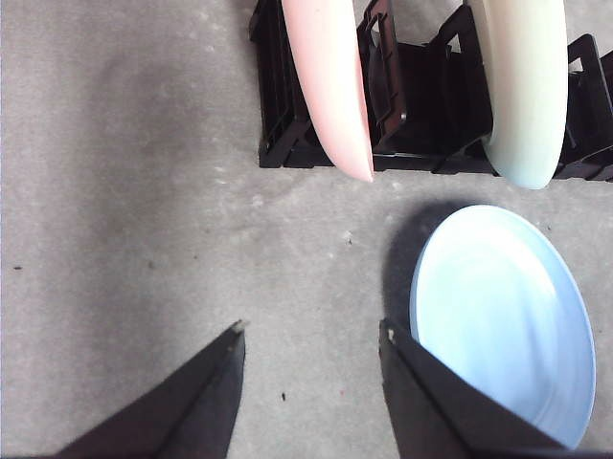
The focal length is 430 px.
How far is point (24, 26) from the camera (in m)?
0.29
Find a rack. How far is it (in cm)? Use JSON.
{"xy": [421, 105], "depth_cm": 38.1}
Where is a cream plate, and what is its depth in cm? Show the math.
Pixel: (522, 87)
Edge pixels: (489, 95), (567, 88)
Apparent size = sqrt((567 - 489)^2 + (95 - 88)^2) = 78 px
Actual size: about 5.1 cm
Depth = focal length * actual size / apparent size = 430 * 5.1 / 78 = 28.1 cm
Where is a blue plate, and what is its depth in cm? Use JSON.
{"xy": [502, 316], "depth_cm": 37.8}
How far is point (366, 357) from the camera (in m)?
0.32
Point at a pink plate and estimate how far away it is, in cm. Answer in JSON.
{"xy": [331, 76], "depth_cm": 21.7}
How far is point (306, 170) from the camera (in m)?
0.34
